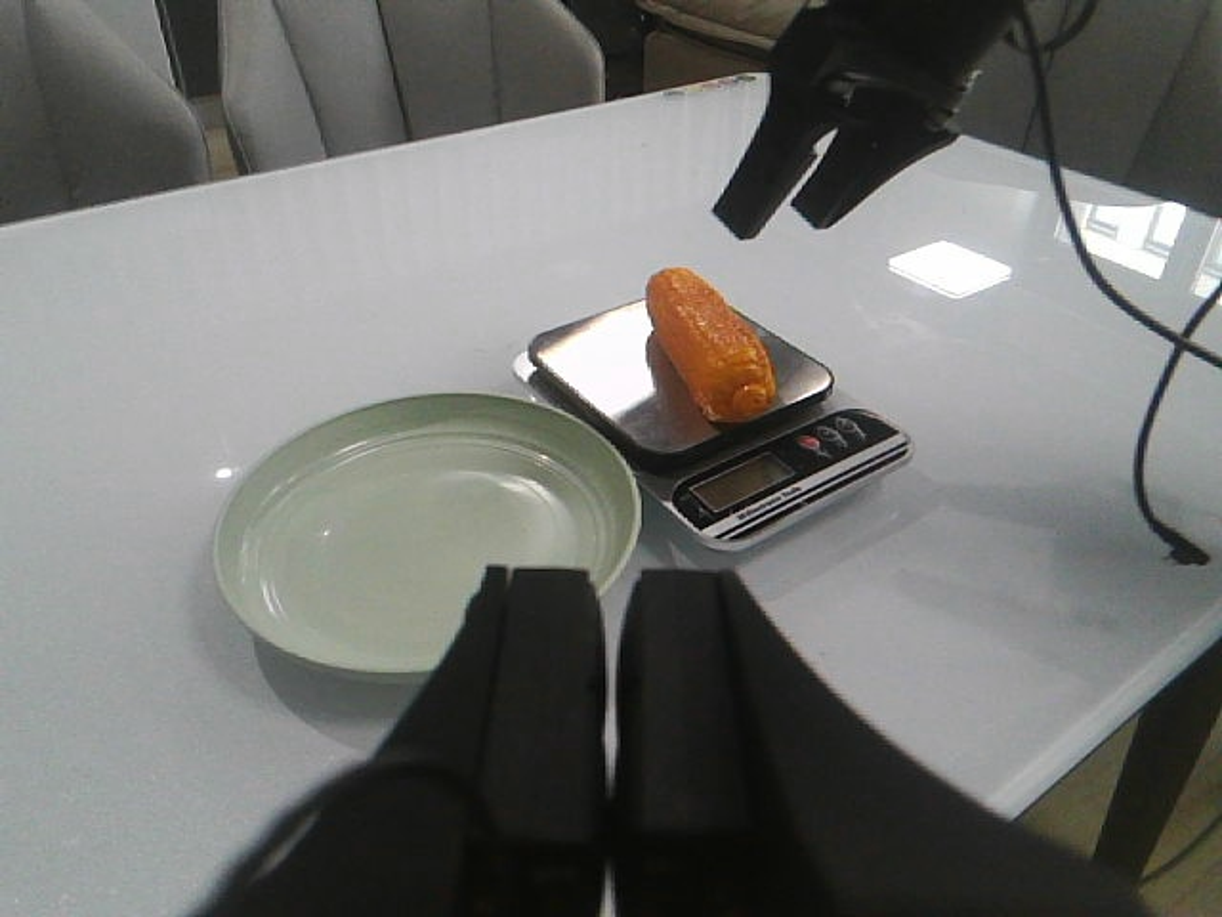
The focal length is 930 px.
Input: With sorted(objs, key=lambda o: o.x), would the plate @ <358, 535> appear after or before a detection at the image's centre column?
Output: before
Input: If the camera pans steadily, which direction, left or right, keeps the plate @ <358, 535> in view the longest?
Output: left
